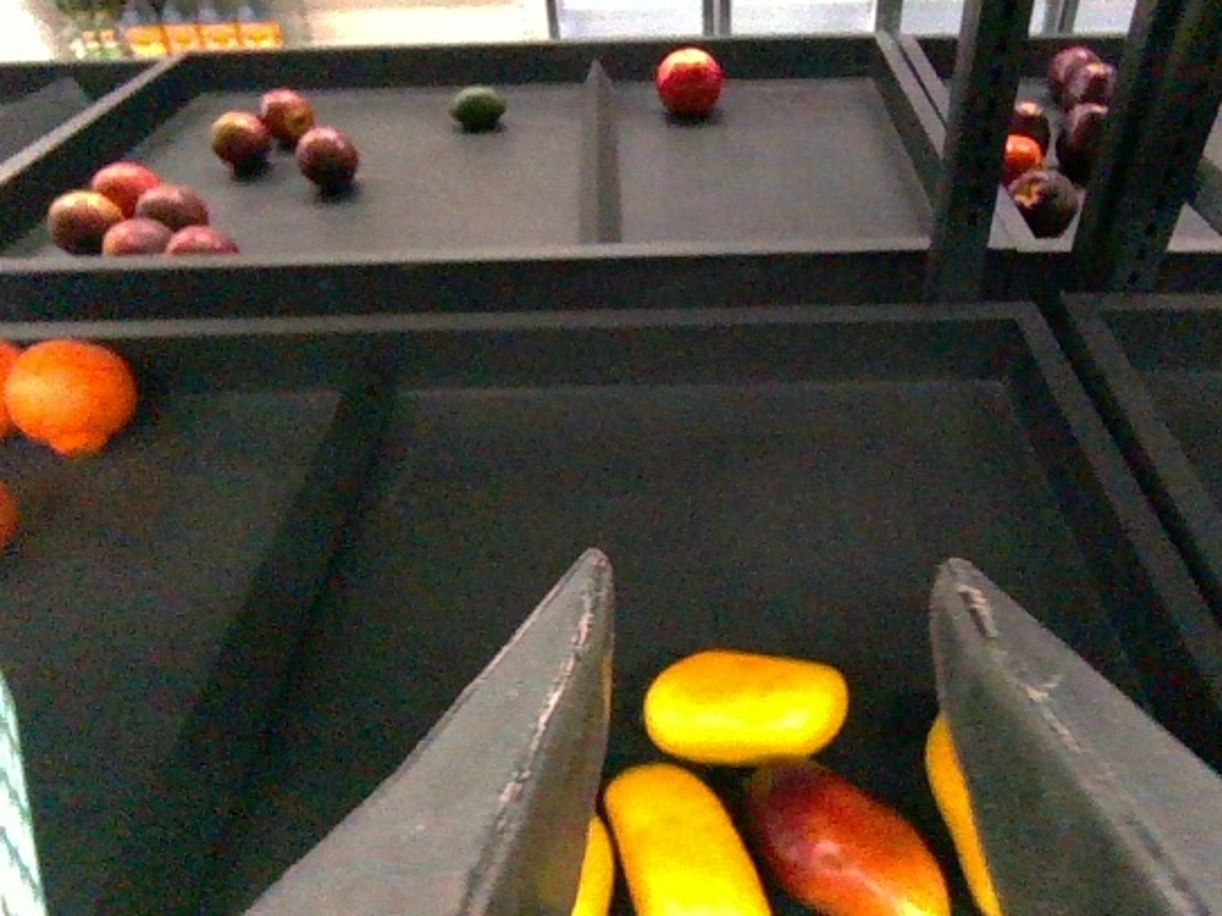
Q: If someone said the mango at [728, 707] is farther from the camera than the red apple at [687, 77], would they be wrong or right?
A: wrong
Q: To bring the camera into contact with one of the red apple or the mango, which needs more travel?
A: the red apple
